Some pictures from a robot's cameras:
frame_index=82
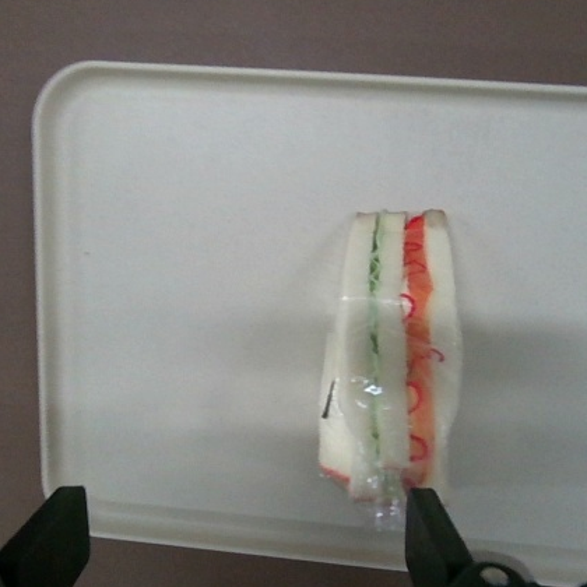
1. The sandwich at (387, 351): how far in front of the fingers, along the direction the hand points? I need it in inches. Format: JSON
{"estimate_in": 2.6}
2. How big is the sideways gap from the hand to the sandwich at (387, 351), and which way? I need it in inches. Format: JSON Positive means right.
{"right_in": 2.1}
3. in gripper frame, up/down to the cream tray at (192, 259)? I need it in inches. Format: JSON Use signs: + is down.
{"down_in": -2.5}
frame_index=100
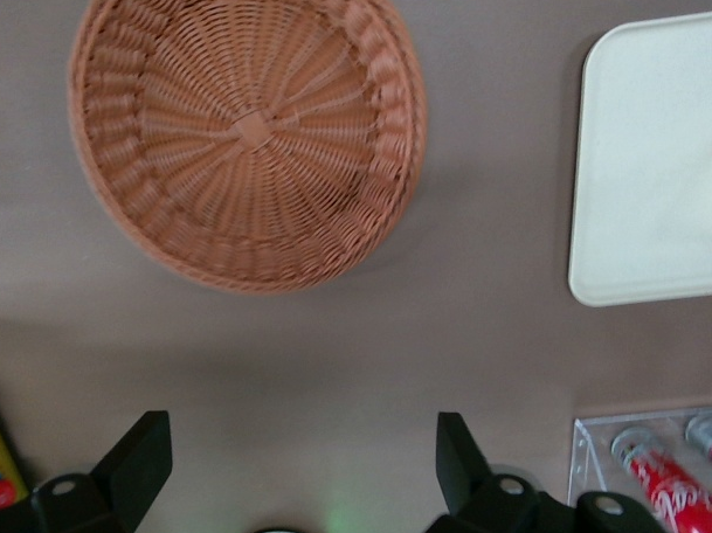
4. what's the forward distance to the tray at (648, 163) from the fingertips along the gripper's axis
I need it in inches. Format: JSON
{"estimate_in": 11.4}
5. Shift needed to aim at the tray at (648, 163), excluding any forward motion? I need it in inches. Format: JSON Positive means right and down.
{"right_in": 12.2, "down_in": -4.4}
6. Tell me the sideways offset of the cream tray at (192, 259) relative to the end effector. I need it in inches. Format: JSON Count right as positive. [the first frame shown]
{"right_in": -1.6}
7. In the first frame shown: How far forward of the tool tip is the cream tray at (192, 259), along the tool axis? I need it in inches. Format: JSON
{"estimate_in": 5.6}
